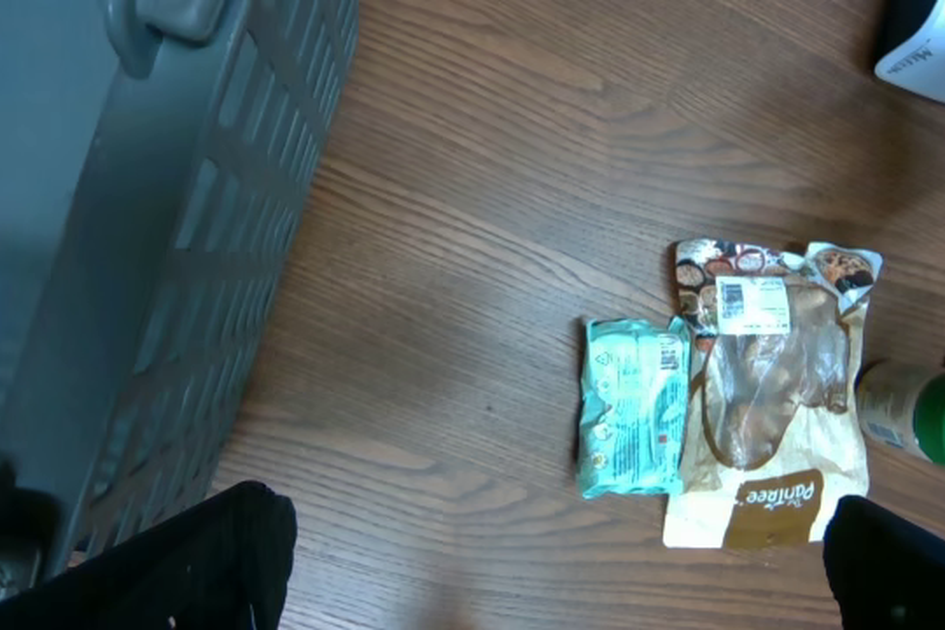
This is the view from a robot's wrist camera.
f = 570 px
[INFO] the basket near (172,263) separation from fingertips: 12.0 centimeters
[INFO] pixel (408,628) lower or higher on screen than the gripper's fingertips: lower
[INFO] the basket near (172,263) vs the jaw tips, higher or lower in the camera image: higher
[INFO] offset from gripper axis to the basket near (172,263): 9.8 centimeters to the left, 2.1 centimeters up
